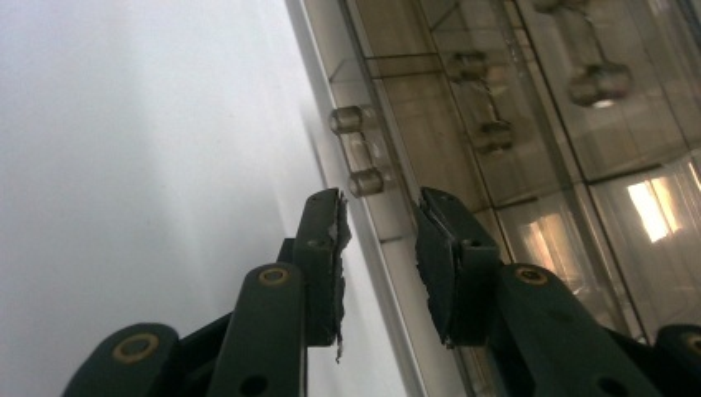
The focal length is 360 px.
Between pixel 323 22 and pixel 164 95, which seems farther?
pixel 323 22

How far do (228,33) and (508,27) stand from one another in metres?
0.107

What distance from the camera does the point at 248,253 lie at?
132 mm

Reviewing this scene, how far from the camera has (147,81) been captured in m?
0.132

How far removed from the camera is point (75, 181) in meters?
0.117

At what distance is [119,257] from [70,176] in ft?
0.102

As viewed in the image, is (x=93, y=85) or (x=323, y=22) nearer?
(x=93, y=85)

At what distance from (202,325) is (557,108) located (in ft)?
0.428

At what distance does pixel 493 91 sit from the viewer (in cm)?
11.7

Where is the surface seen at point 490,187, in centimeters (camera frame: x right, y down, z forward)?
(5.0, -0.4, 12.9)

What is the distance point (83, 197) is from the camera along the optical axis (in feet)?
0.383

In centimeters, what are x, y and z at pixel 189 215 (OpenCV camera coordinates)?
(-5.7, 0.6, 12.8)

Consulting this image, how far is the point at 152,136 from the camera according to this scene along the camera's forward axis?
0.129 meters

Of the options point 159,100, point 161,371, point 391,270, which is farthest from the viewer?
point 391,270

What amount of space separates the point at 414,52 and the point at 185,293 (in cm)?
12.7

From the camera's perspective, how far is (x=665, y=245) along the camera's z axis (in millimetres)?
89

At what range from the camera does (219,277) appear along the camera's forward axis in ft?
0.416

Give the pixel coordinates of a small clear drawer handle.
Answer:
(356, 153)
